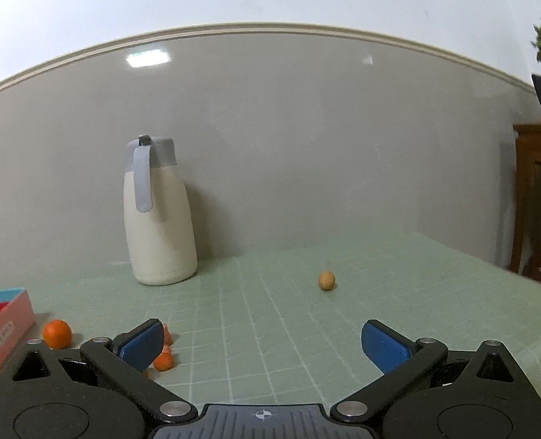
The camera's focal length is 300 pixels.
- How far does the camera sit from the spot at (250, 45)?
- From the lens, the spot at (250, 45) is about 634 mm away.
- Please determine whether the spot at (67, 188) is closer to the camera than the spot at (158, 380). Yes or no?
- no
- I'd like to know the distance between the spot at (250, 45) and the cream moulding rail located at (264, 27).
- The actual distance between the spot at (250, 45) and the cream moulding rail located at (264, 27) is close to 64 mm.
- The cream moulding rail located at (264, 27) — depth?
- The picture puts the cream moulding rail located at (264, 27) at a depth of 631 mm.
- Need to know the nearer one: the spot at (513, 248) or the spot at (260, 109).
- For the spot at (513, 248) versus the spot at (260, 109), closer to the camera is the spot at (260, 109).
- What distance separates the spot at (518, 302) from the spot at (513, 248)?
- In the real scene, the spot at (518, 302) and the spot at (513, 248) are separated by 644 mm, point to point.
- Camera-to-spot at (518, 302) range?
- Seen from the camera, the spot at (518, 302) lies at a depth of 314 mm.
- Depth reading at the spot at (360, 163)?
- The distance between the lens and the spot at (360, 163) is 717 mm.
